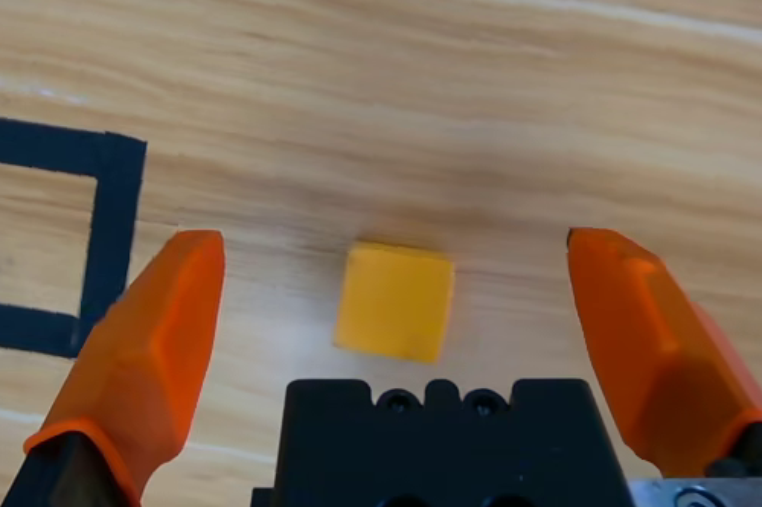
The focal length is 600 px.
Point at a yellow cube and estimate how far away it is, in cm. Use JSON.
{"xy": [398, 300], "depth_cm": 24.4}
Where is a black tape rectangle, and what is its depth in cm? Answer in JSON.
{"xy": [16, 232], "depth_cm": 26.2}
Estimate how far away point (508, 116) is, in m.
0.255
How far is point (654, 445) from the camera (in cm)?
10.8
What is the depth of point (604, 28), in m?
0.251
